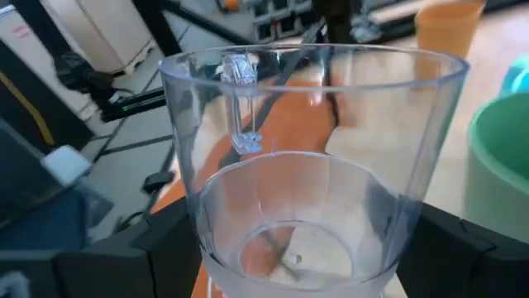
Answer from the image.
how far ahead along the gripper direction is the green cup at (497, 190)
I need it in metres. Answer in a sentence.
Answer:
The forward offset of the green cup at (497, 190) from the gripper's fingertips along the gripper's axis is 0.023 metres.
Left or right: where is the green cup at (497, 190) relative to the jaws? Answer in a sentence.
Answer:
To grasp the green cup at (497, 190), the jaws have to slide right.
